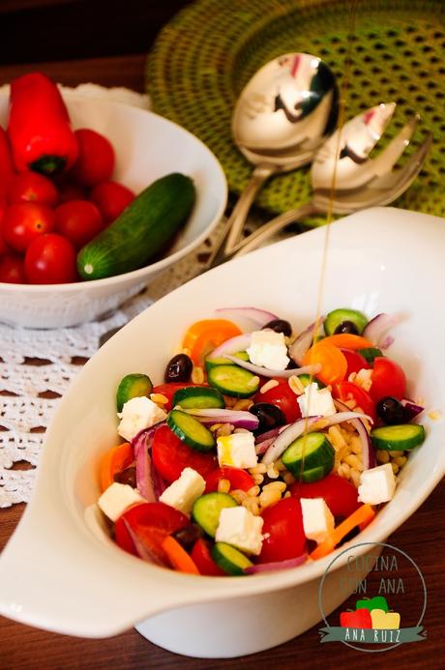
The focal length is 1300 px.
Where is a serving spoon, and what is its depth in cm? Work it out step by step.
Location: (280, 127)
Endpoints: (212, 264), (312, 57)
Size in the image = sqrt((312 - 212)**2 + (264 - 57)**2) = 230 px
Physical size ~ 16.5 cm
Depth = focal length * physical size / size in the image = 1300 * 16.5 / 230 = 93.3 cm
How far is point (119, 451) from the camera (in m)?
0.665
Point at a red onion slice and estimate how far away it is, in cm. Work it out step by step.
Location: (275, 372)
Endpoints: (224, 356), (318, 371)
Size in the image = sqrt((318 - 224)**2 + (371 - 356)**2) = 95 px
Physical size ~ 5.2 cm
Depth = focal length * physical size / size in the image = 1300 * 5.2 / 95 = 71.2 cm
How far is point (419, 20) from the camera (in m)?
1.044
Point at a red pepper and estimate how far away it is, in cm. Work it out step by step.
Location: (40, 127)
Endpoints: (27, 74), (51, 174)
Size in the image = sqrt((51 - 27)**2 + (174 - 74)**2) = 103 px
Physical size ~ 6.8 cm
Depth = focal length * physical size / size in the image = 1300 * 6.8 / 103 = 85.8 cm
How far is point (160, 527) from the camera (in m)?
0.622
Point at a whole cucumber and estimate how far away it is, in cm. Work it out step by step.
Location: (139, 229)
Endpoints: (82, 278), (192, 182)
Size in the image = sqrt((192 - 82)**2 + (278 - 182)**2) = 146 px
Physical size ~ 9.3 cm
Depth = focal length * physical size / size in the image = 1300 * 9.3 / 146 = 82.8 cm
